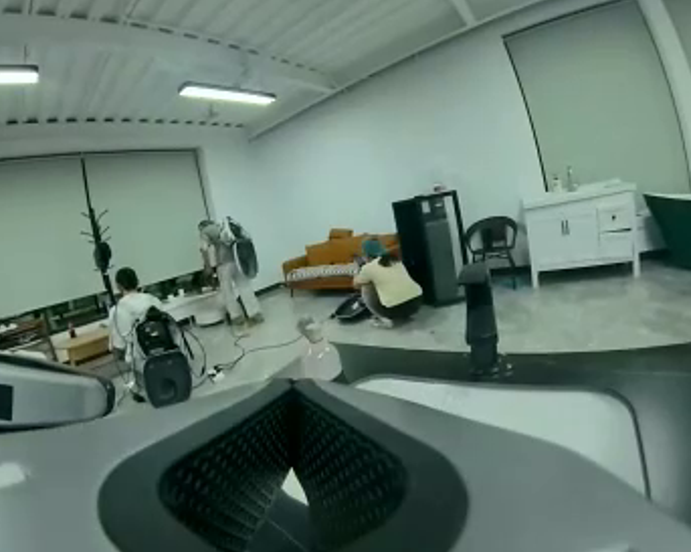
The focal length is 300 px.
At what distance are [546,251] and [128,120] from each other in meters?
4.99

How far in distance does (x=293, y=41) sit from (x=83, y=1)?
1.93m

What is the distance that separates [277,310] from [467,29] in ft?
13.06

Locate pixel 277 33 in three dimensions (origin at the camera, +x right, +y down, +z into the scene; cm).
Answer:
(-57.3, -223.3, 223.7)

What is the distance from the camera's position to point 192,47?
6.392ft

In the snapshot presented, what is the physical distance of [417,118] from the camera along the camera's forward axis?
326.3 cm

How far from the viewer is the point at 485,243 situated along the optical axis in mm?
3140

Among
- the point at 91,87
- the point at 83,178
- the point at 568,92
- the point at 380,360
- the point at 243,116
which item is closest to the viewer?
the point at 380,360

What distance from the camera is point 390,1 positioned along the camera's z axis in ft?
6.88

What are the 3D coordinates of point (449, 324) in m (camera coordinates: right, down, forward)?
(0.832, 0.395, 2.438)

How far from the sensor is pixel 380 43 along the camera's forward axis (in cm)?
285.1

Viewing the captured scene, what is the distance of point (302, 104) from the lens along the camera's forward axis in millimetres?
3847

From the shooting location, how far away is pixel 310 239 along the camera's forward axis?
15.393 ft

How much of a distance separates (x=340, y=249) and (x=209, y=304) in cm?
195.5

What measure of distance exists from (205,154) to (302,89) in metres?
1.80

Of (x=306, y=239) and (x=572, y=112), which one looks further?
(x=306, y=239)

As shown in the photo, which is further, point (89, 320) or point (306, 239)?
point (306, 239)

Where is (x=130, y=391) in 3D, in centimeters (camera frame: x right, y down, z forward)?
(-171.2, 100.5, 209.3)

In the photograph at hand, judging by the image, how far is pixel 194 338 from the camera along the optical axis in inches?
119.89

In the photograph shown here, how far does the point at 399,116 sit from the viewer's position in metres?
3.37

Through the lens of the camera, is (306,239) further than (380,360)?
Yes

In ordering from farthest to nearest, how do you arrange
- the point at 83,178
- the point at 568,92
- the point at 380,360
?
the point at 83,178, the point at 568,92, the point at 380,360

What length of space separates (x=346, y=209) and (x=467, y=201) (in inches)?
64.59
